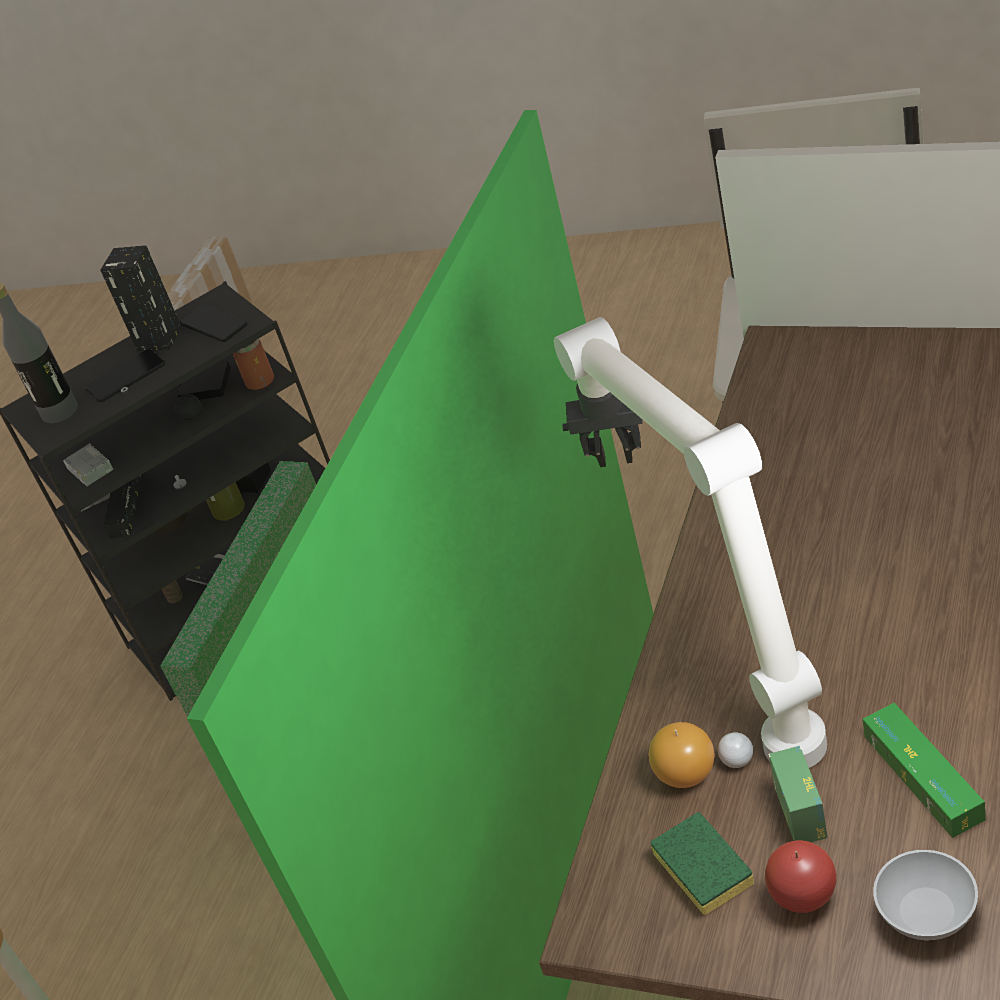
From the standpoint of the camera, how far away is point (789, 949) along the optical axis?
5.974 feet

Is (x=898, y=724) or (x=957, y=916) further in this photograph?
(x=898, y=724)

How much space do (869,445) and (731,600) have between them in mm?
351

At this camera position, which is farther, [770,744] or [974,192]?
[974,192]

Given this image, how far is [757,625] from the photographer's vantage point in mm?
1883

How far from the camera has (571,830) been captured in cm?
285.4

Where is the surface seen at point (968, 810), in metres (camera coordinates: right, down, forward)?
(0.527, 0.349, 1.860)

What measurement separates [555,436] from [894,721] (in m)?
0.883

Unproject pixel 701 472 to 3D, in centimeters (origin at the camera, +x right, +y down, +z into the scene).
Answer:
(21.7, -3.0, 177.9)

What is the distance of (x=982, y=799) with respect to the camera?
186.6cm

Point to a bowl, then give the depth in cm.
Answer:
(925, 894), 182.9 cm

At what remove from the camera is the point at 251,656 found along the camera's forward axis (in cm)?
180.9

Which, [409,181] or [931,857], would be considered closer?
[931,857]

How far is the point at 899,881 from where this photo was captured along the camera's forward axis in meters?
1.836

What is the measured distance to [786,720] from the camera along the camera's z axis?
1.957 m

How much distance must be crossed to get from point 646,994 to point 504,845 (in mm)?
493

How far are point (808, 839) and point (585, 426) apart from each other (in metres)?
0.595

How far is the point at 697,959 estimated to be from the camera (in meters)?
1.837
